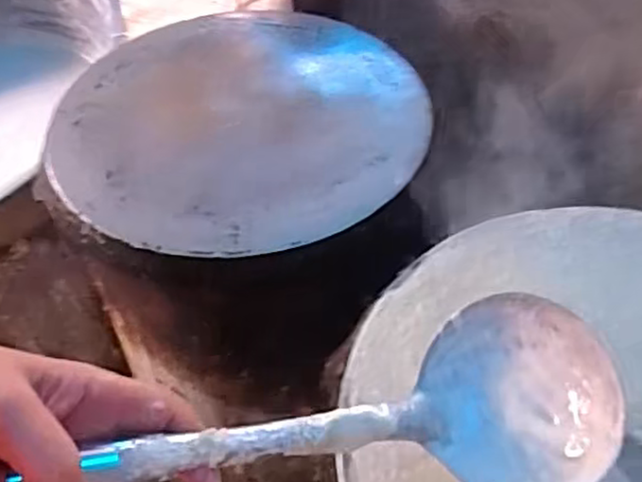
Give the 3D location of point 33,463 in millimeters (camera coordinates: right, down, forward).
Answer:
(-102, 77, 249)

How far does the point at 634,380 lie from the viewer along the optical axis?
0.46m

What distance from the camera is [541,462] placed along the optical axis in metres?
0.34

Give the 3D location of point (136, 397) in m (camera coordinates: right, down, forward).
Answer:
(-0.078, 0.064, 0.295)

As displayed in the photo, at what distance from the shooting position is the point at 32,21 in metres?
1.09

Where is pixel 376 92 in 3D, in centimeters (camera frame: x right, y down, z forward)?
(5.5, -15.1, 67.1)

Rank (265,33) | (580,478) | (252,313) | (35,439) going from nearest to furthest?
(35,439) < (580,478) < (252,313) < (265,33)

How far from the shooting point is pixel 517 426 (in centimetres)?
35.3

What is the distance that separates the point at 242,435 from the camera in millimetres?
306

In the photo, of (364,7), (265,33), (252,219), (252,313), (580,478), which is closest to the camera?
(580,478)

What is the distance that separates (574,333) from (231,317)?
1.283ft

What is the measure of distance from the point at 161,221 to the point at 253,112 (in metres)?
0.15

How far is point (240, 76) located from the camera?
2.240ft

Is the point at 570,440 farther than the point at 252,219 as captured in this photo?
No

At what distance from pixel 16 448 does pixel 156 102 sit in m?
0.47

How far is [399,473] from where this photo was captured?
43.6 centimetres

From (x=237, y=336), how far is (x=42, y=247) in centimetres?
43.7

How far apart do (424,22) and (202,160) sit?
0.64 metres

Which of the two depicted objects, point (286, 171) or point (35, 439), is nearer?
point (35, 439)

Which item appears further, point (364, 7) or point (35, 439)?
point (364, 7)

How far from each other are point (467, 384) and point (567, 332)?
0.06 m

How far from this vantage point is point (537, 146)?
1222mm

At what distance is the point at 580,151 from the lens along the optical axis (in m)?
1.18
